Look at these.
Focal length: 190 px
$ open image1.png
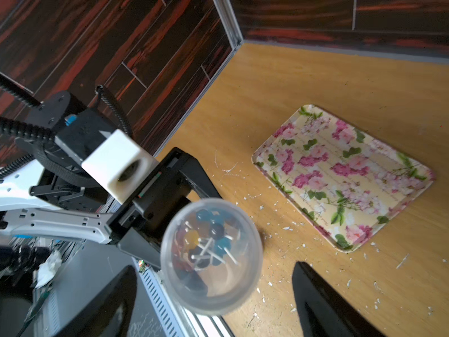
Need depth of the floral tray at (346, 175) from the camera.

42.6 cm

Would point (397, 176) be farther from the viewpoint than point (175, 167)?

yes

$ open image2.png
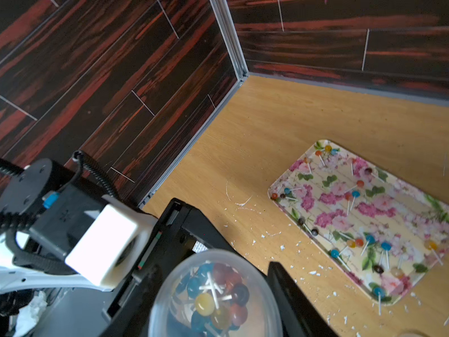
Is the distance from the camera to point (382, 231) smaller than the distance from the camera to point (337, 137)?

yes

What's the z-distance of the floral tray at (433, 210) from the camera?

38.6 cm

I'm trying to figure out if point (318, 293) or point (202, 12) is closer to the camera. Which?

point (318, 293)

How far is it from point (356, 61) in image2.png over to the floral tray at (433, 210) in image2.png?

38.0 cm

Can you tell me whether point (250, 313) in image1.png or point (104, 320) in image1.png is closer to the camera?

point (104, 320) in image1.png

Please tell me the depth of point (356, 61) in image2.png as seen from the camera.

53.7 cm

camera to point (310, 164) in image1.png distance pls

46.7 cm

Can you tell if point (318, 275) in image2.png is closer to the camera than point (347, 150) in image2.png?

yes

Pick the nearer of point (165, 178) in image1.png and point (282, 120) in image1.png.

point (165, 178) in image1.png

